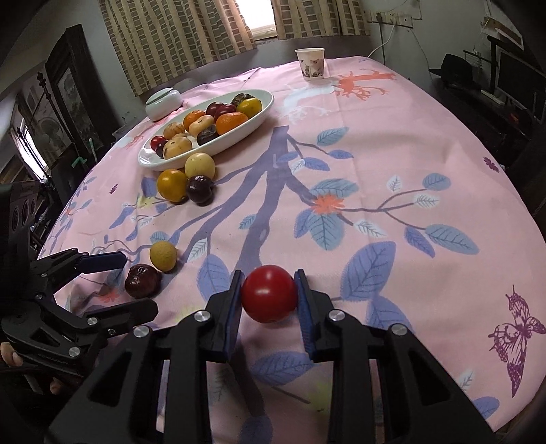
Q1. How far off is the spot at x=232, y=162 from whoever took this picture? Report lengths in m. Number only.
A1. 0.25

Q2. Measure the straight-line distance from the spot at x=413, y=155 to the spot at x=307, y=242. Report lengths in m. Number only.
A2. 0.15

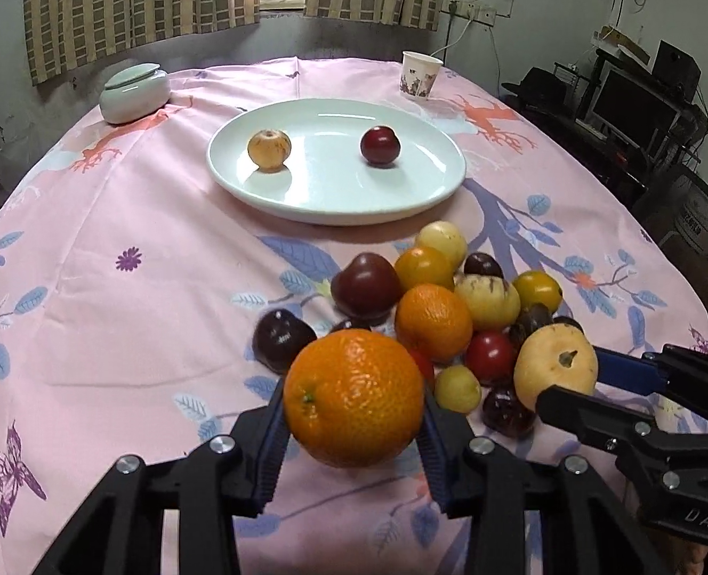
Q3. How far off is the spot at x=117, y=428 from whoever took this picture? Report lengths in m. Number only.
A3. 0.14

Q4. Measure the straight-line distance from the spot at x=493, y=219 to the spot at x=117, y=428. Report lengths in m. Number only.
A4. 0.34

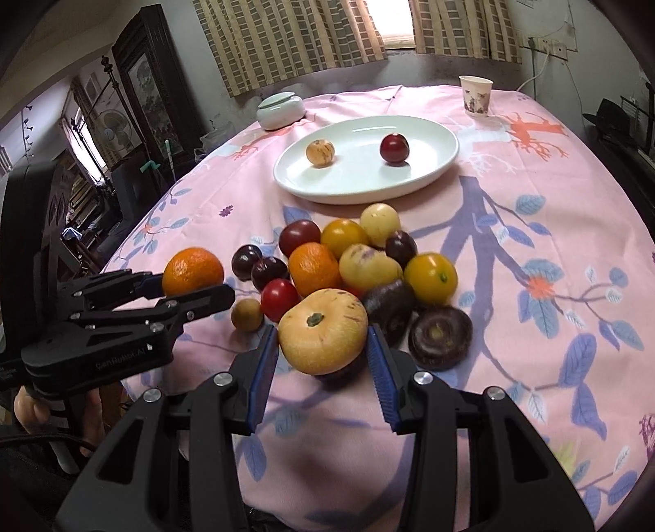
Q5. How far off is the spot at x=422, y=395 from whoever took this picture? Report lengths in m. Number only.
A5. 0.07

Q6. Measure the straight-line distance from the spot at x=422, y=395 to the spot at x=347, y=414. Report lengths in m. Number only.
A6. 0.08

